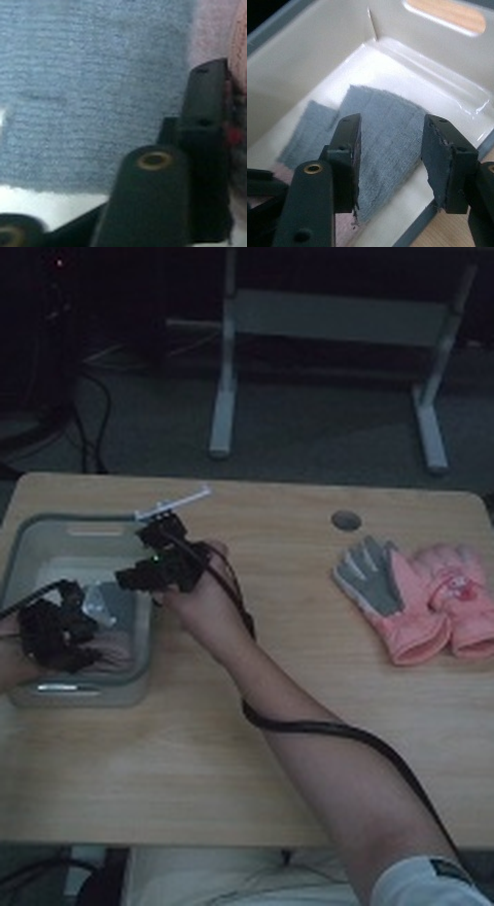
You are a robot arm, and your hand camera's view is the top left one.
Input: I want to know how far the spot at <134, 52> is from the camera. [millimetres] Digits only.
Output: 122
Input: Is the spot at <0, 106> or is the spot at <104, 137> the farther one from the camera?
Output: spot at <0, 106>
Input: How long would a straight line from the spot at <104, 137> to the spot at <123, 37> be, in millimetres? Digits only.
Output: 30
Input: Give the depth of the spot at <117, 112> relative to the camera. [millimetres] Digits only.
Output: 121
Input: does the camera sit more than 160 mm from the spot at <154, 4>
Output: no
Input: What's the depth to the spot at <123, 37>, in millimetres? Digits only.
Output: 125
